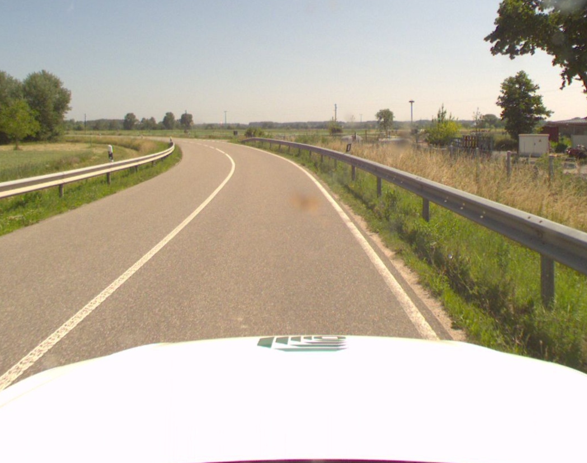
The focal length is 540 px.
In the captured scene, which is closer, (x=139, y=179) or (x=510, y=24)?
(x=139, y=179)

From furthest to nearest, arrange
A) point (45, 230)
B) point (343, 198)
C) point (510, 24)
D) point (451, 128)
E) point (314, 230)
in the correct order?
point (451, 128) → point (510, 24) → point (343, 198) → point (45, 230) → point (314, 230)

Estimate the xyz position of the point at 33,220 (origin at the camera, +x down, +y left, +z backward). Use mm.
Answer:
(-250, 5026, -10636)

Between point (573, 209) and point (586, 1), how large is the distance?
29.0 meters

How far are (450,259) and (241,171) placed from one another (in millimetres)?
16220

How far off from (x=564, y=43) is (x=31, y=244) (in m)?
35.5

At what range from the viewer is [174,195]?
14.3 metres

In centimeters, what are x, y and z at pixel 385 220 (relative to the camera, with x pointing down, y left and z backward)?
(-20, -149, -889)

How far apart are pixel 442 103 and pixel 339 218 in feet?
150

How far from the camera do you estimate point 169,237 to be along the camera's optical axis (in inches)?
332

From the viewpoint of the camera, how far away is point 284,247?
296 inches

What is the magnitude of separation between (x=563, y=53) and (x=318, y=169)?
83.2 ft

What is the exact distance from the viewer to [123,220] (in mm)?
10408

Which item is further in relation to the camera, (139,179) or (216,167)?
(216,167)

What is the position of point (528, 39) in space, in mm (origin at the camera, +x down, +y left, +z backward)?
(-14537, -18120, -39886)

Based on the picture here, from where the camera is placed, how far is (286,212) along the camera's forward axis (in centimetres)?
1053

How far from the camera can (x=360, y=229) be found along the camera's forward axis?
8411 mm

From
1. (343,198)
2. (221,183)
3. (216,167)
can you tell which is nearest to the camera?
(343,198)

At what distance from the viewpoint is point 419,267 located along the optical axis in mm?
6248

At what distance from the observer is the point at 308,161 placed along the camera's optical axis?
25.5 meters

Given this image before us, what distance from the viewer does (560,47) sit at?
3426 centimetres

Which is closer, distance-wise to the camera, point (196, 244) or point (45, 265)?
point (45, 265)

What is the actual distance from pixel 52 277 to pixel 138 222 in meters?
3.75
